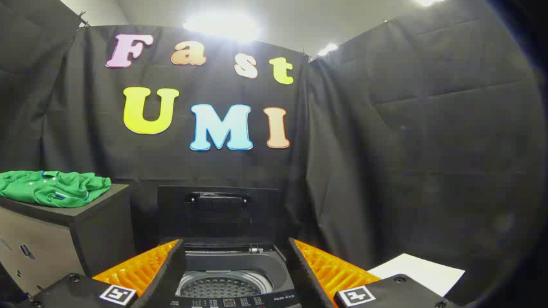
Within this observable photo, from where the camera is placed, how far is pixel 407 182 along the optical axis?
817mm

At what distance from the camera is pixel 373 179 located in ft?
3.241

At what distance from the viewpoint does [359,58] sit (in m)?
1.107

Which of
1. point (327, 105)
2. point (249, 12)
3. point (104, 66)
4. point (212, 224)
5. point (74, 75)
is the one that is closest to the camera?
point (212, 224)

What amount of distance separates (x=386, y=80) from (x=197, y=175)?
1.164 m

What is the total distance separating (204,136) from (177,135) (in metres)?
0.150

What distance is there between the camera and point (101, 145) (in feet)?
2.660

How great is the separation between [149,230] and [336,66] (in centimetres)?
161.0

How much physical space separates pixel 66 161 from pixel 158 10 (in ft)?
6.107

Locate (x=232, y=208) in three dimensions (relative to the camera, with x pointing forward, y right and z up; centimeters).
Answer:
(56.4, -11.2, -17.5)

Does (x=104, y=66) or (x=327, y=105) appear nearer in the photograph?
(x=104, y=66)

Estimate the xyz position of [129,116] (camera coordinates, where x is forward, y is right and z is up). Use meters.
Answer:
(0.914, -0.748, 0.236)

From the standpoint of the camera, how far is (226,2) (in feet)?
4.964

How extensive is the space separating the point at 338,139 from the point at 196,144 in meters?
0.823

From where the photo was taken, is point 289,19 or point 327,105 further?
point 289,19

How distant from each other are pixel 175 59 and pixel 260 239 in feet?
4.008

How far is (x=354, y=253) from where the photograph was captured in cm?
94.0

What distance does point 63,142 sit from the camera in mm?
659

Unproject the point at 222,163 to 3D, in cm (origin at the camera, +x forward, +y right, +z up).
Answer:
(113.2, -27.7, -5.8)

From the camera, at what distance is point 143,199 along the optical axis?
89.2 centimetres

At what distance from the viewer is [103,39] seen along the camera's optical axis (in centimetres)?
80.6

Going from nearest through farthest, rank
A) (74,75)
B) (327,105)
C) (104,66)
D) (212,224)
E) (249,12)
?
(212,224)
(74,75)
(104,66)
(327,105)
(249,12)

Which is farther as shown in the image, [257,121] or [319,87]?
[319,87]
